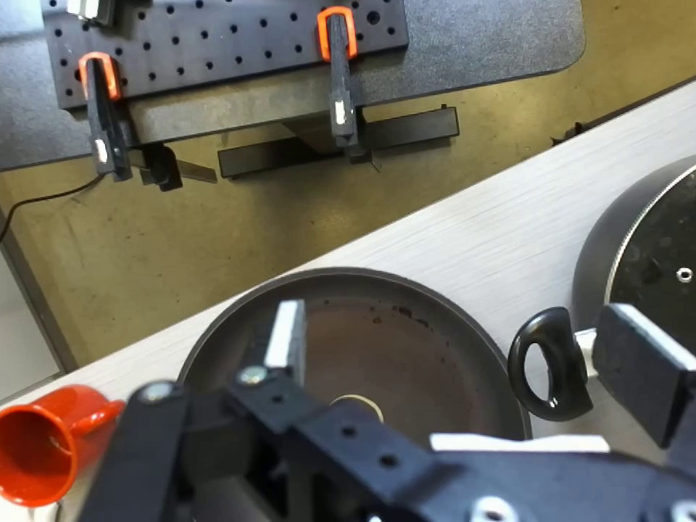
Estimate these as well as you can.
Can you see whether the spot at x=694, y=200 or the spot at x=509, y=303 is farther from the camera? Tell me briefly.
The spot at x=509, y=303.
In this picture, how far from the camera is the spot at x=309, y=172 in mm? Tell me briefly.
The depth is 1482 millimeters.
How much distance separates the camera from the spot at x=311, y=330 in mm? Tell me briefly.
Maybe 513 millimeters.
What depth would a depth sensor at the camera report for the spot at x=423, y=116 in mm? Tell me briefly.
Roughly 1389 millimeters.
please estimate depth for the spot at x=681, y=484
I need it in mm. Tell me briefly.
I'd estimate 77 millimeters.
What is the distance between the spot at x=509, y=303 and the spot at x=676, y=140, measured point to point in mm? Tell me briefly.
roughly 203 millimeters
